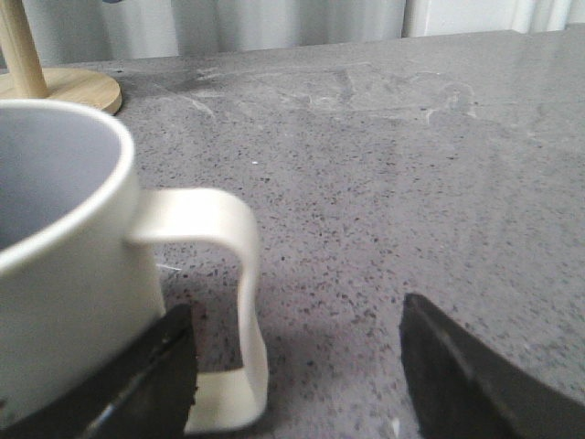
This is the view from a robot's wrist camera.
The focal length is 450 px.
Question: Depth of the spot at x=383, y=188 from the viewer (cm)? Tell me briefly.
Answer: Measured from the camera, the spot at x=383, y=188 is 26.4 cm away.

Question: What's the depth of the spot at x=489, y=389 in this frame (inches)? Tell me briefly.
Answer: The distance from the camera to the spot at x=489, y=389 is 2.8 in.

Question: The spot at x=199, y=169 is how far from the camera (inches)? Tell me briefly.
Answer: From the viewpoint of this photo, the spot at x=199, y=169 is 11.1 in away.

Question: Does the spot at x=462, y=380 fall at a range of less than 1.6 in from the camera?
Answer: no

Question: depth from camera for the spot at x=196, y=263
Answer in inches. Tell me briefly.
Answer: The spot at x=196, y=263 is at a depth of 8.3 in.

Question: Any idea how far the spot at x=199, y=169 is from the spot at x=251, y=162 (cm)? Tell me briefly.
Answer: Measured point to point, the spot at x=199, y=169 and the spot at x=251, y=162 are 3.3 cm apart.

